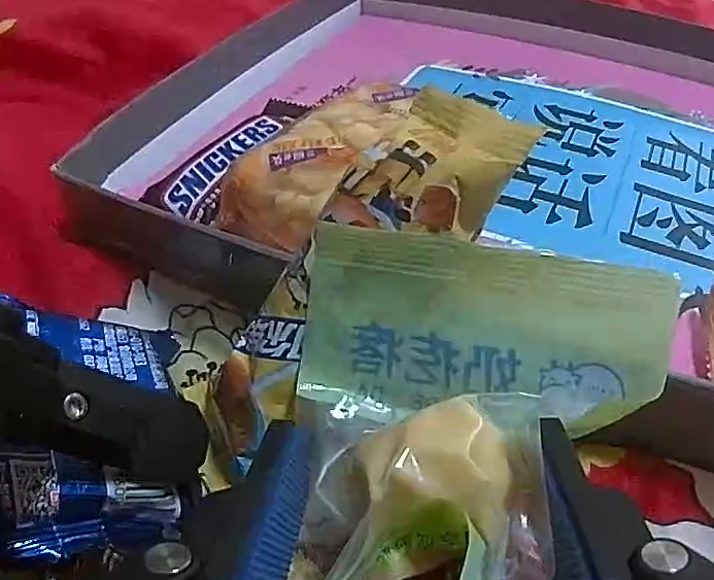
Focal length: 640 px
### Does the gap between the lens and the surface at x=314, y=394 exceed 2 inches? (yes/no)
yes

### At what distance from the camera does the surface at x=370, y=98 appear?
8.4 inches

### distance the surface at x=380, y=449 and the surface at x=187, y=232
3.7 inches

